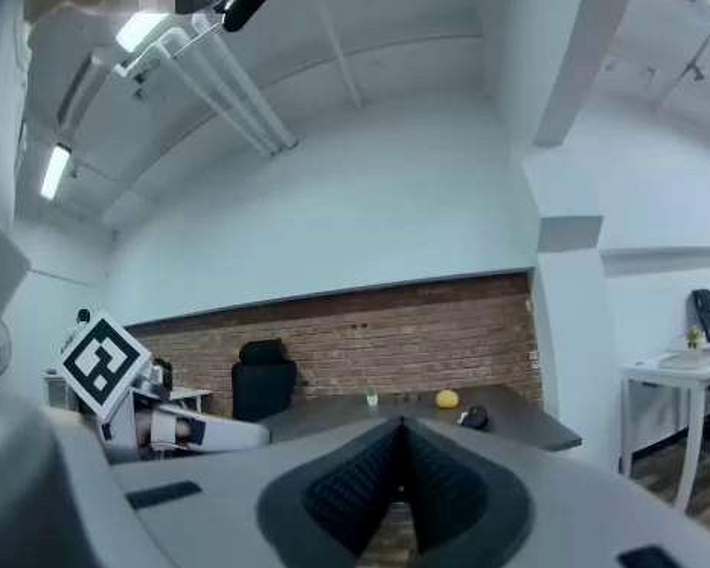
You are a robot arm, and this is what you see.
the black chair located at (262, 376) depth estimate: 1.45 m.
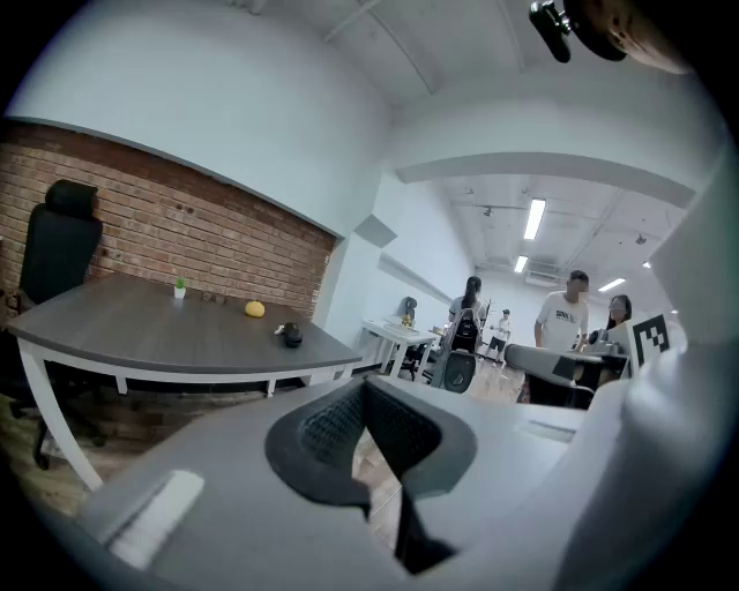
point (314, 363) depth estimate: 0.56 m.
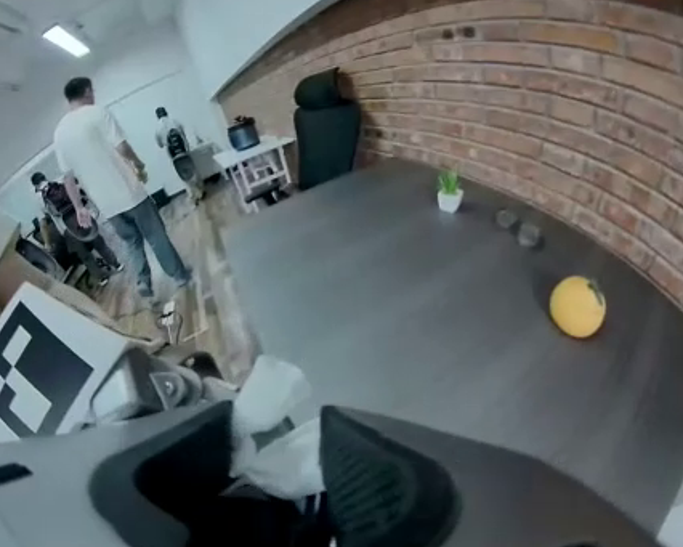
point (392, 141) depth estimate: 0.99 m.
